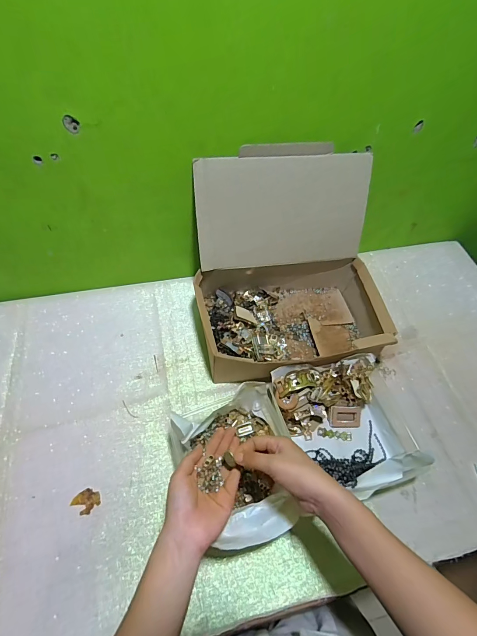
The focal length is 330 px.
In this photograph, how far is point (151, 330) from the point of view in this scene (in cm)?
66.4

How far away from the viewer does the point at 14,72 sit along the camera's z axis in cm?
39.6

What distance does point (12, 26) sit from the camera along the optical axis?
36.9cm

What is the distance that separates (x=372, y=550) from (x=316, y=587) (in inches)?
7.35

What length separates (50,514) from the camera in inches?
18.94

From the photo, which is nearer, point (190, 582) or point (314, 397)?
point (190, 582)

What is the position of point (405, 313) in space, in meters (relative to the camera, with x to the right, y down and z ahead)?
(0.366, -0.010, 0.723)

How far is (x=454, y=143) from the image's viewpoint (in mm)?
638

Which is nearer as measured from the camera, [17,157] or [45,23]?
[45,23]

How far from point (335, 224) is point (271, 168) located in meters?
0.16

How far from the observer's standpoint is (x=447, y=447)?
1.859ft

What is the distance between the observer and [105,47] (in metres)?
0.41

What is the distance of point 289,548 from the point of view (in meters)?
0.48

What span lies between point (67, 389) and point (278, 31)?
629 millimetres

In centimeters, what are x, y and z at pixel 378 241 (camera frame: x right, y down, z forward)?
(33.6, -18.3, 79.2)

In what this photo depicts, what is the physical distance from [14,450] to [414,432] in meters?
0.67

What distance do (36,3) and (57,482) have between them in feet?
2.03

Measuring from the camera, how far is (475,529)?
0.50 meters

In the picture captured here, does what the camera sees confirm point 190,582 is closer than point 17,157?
Yes

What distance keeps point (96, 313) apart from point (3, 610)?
0.46 meters

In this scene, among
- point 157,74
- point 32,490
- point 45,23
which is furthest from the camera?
point 32,490

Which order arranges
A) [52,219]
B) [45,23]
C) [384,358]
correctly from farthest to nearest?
[384,358], [52,219], [45,23]

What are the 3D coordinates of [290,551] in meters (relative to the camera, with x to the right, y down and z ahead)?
(0.075, 0.338, 0.478)
